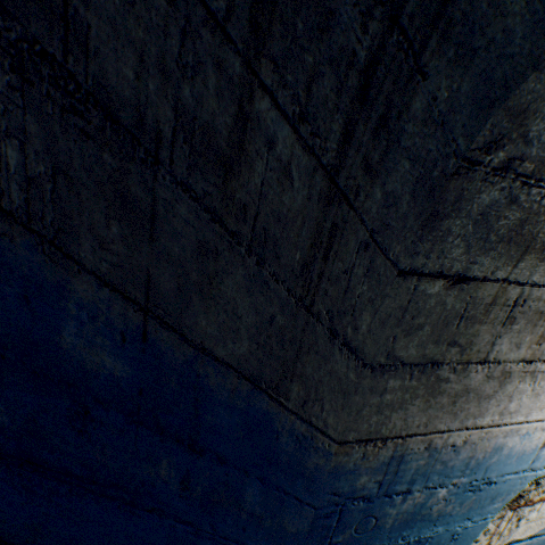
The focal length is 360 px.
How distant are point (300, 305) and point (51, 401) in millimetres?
688

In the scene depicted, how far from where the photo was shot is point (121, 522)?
1065 millimetres

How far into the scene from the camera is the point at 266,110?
0.82m

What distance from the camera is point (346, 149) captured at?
891mm

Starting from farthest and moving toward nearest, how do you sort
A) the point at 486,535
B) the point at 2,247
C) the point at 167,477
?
the point at 486,535 → the point at 167,477 → the point at 2,247

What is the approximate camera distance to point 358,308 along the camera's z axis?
1103mm

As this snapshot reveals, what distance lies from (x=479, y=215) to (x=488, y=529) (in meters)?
1.94

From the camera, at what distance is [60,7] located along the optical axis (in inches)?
25.9

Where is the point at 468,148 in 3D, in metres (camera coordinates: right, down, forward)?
(0.47, -0.29, 0.91)

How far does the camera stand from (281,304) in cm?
101

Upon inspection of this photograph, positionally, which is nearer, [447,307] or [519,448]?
[447,307]

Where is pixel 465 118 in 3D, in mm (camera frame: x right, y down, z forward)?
(439, -345, 874)

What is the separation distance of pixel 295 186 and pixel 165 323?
47cm

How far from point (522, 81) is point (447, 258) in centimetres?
48

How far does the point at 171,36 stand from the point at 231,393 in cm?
87

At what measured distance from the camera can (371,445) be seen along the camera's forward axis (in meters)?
1.35

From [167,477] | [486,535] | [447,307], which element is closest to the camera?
[167,477]

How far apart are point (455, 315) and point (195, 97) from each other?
105 centimetres

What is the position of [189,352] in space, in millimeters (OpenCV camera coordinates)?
(-224, 216, 956)

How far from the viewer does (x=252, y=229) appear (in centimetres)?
91

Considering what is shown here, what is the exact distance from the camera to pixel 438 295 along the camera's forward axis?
1187mm

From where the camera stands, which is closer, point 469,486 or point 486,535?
point 469,486

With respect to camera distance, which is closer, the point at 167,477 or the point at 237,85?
the point at 237,85
